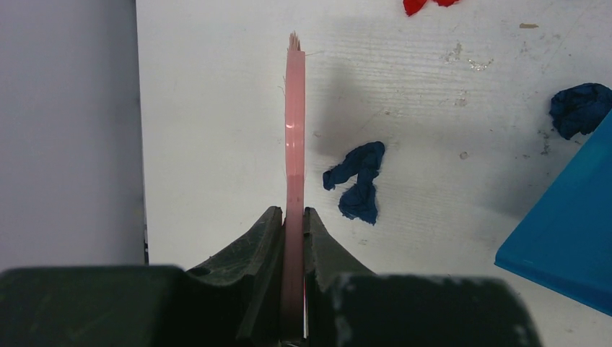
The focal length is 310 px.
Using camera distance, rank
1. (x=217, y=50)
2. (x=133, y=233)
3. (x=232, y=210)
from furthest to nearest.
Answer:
(x=133, y=233)
(x=232, y=210)
(x=217, y=50)

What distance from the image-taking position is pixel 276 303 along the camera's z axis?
9.1cm

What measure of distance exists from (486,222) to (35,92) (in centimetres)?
45.0

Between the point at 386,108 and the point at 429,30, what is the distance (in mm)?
73

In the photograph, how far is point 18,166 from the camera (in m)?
0.302

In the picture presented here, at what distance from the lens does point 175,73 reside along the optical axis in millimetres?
358

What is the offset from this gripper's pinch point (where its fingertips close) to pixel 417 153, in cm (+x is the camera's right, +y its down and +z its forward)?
(11.0, -3.9, 14.0)

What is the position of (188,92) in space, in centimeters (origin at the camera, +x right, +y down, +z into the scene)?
(-13.4, -9.7, 35.8)

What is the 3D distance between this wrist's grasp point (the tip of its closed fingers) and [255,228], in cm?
4.0

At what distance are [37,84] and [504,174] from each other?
1.474 ft

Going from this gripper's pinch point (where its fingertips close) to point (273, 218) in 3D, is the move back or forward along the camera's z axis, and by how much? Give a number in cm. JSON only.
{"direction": "back", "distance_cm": 2.8}

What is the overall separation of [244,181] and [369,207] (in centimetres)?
14.3

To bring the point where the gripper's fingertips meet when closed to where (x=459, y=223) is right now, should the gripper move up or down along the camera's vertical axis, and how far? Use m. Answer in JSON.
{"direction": "down", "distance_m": 0.025}

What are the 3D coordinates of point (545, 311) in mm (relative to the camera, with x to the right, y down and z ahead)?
(219, 121, 280)

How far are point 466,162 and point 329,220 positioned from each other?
0.470 ft

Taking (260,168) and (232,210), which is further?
(232,210)

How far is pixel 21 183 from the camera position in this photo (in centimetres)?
30.6

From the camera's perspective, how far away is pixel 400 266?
1.040 ft

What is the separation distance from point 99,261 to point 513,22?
513mm

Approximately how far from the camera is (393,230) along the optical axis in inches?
12.27

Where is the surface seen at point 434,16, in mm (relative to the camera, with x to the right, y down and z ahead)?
(110, -136, 263)

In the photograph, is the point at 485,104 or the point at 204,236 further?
the point at 204,236

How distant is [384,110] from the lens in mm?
291

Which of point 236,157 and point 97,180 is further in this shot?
point 97,180

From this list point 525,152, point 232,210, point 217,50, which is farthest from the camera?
point 232,210

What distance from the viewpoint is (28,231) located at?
0.318 metres

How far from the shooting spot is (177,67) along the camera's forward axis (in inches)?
13.99
